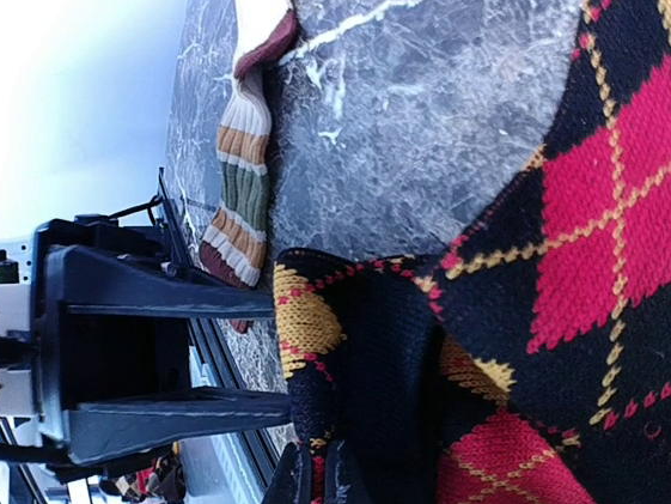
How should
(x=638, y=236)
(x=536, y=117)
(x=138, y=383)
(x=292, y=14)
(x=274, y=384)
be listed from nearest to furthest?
(x=638, y=236) → (x=536, y=117) → (x=138, y=383) → (x=292, y=14) → (x=274, y=384)

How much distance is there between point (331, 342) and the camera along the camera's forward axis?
0.318 feet

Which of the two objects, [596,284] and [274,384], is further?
[274,384]

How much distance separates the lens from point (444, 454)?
0.094 meters

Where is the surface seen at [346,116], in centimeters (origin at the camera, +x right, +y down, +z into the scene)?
(0.4, -5.3, 15.4)

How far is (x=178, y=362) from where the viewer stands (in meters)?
0.166

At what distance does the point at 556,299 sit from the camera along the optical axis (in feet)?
0.224

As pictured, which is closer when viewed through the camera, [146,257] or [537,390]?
[537,390]

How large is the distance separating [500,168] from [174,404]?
0.112 m

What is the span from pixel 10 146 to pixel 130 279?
630mm

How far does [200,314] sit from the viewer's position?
113mm

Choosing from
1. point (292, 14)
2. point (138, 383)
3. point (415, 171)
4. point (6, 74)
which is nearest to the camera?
point (415, 171)

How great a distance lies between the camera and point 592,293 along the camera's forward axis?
0.065 meters

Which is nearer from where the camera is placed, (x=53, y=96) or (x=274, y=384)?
(x=274, y=384)

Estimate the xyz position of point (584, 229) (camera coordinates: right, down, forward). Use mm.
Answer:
(47, -4, 67)

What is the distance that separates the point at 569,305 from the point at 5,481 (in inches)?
125.67

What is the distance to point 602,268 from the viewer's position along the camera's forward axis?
0.064 metres

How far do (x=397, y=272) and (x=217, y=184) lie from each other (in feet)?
0.814

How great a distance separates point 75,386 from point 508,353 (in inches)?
5.19

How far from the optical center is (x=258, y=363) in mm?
244

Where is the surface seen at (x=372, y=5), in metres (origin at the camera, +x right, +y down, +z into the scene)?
(0.015, -0.093, 0.136)

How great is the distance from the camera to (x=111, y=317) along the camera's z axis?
0.458 ft

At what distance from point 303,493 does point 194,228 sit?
0.365 m
